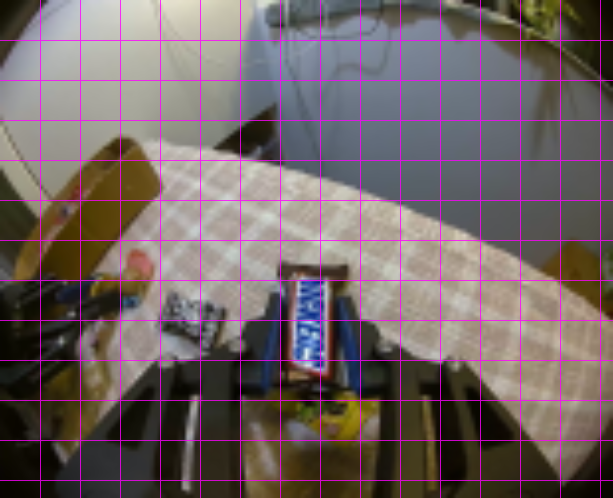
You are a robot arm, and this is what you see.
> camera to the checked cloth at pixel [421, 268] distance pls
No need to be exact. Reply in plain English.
Its depth is about 13 cm.
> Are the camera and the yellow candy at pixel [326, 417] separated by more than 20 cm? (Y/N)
N
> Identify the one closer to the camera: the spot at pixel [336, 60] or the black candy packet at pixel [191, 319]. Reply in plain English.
Going with the black candy packet at pixel [191, 319].
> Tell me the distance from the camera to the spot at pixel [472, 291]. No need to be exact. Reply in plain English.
12 cm from the camera.
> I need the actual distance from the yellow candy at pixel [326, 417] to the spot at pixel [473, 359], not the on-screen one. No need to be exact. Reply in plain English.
About 9 cm.
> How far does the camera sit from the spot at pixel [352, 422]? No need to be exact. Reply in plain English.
The depth is 8 cm.
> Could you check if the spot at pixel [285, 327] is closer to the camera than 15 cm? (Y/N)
Y
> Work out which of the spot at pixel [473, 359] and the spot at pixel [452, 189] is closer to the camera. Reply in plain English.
The spot at pixel [473, 359] is closer.
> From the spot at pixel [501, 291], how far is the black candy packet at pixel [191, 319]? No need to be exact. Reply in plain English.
Close to 20 cm.
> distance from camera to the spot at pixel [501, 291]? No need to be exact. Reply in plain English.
It's 11 cm away.
